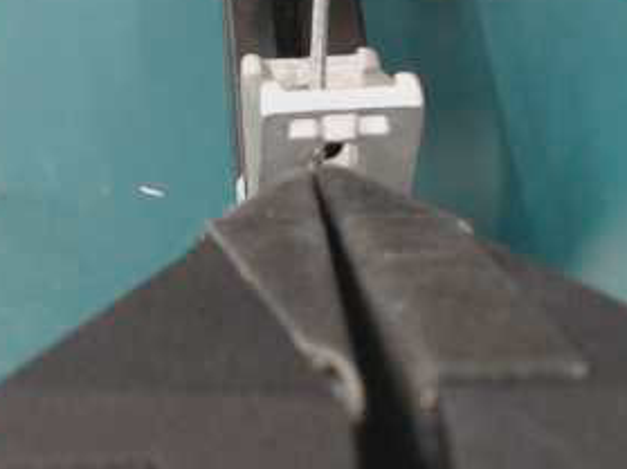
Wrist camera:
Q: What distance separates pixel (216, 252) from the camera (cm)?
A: Estimated at 11.7cm.
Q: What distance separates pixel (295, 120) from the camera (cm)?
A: Estimated at 17.1cm.
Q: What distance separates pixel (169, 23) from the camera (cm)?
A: Estimated at 25.8cm.
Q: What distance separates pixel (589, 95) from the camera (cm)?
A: Estimated at 25.3cm.
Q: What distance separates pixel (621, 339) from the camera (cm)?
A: Estimated at 9.6cm.
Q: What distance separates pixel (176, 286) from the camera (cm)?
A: Estimated at 10.8cm.
